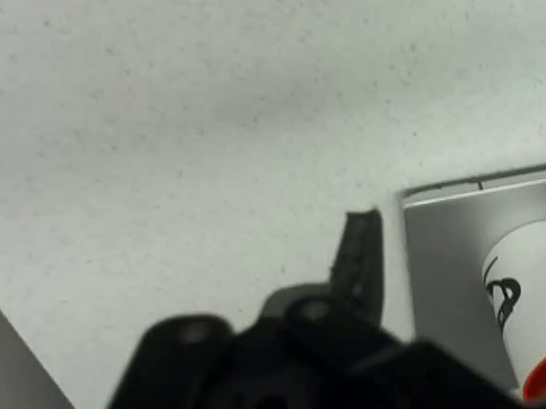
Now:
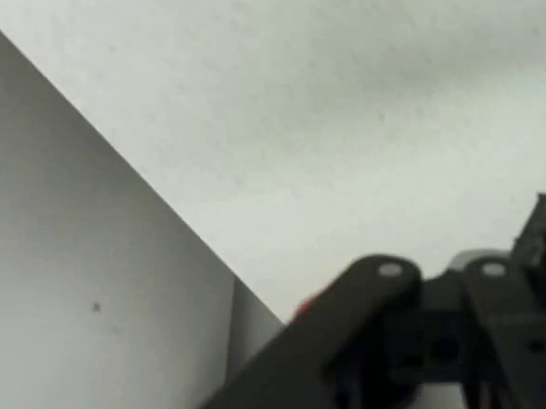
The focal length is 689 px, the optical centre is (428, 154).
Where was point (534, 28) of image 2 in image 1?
hidden
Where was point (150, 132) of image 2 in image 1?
[84, 356]
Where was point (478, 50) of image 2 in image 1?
hidden
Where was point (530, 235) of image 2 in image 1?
on the gripper
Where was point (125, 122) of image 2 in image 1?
[66, 349]
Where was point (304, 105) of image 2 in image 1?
hidden
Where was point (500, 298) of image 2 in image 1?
on the gripper
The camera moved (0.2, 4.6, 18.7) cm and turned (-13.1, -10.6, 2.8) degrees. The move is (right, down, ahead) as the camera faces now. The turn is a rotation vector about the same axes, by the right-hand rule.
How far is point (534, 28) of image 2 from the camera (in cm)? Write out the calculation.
Match in image 1: hidden, so can't triangulate
Depth by eye ≈ 33.2 cm
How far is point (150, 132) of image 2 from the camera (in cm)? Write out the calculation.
Match in image 1: (84, 356)
Lens distortion: small
With the camera's turn undone = (84, 356) rotated by (13.1, 10.6, -2.8) degrees = (247, 197)
Shift in x = 247 - 150 = 97 px
Pixels from centre = 247 - 428 = -181 px
Depth = (focal length × move right - pixels from centre × move ahead) / shift = (689 × 0.2 - (-181) × 18.7) / 97 = (137.8 - (-3384.7)) / 97 = 3522.5 / 97 = 36.3 cm
